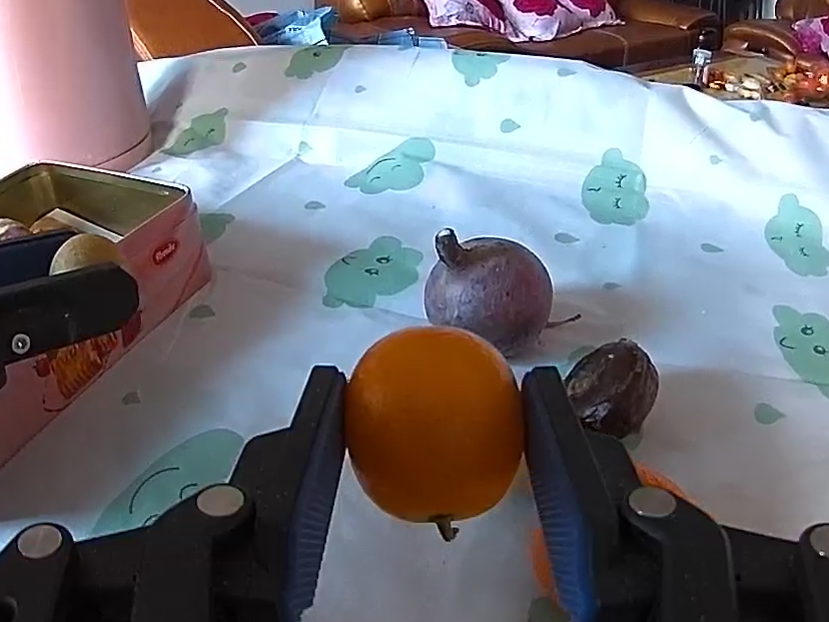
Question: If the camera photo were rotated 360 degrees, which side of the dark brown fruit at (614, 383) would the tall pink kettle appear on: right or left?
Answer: Left

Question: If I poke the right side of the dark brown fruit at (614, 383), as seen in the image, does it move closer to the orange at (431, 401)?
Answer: Yes

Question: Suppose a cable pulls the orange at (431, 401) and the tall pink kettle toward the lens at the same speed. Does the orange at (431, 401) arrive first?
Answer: Yes

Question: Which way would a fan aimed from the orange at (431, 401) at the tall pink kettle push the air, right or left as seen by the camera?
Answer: Left

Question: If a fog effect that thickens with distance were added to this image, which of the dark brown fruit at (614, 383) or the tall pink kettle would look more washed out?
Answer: The tall pink kettle

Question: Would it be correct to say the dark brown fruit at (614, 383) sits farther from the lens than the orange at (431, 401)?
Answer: Yes

